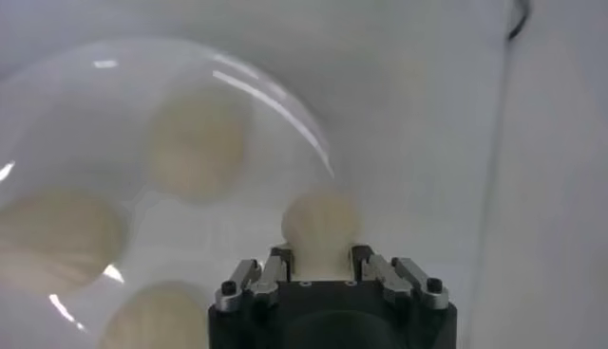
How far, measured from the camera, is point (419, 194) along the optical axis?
35.7cm

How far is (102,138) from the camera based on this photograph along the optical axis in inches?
10.05

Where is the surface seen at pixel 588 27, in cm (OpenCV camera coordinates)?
(27.6, -14.8, 30.8)

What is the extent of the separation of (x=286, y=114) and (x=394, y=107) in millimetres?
129

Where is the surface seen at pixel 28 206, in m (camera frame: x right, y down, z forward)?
(-0.213, 0.021, 0.239)

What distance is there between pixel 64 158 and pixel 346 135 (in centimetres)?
24.8

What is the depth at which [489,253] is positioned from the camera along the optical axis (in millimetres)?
367

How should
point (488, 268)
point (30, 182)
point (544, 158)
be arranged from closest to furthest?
point (30, 182) < point (544, 158) < point (488, 268)

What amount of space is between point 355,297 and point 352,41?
0.267 metres

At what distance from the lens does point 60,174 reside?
24.7 centimetres

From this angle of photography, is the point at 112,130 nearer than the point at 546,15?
Yes

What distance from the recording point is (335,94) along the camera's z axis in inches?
12.69

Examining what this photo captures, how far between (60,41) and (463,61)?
0.401m

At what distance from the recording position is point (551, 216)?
1.011 feet

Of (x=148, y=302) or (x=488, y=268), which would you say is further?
(x=488, y=268)

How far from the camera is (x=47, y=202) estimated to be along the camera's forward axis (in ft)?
0.798

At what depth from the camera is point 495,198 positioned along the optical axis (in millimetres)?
372

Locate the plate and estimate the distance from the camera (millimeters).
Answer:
(90, 114), 250 millimeters
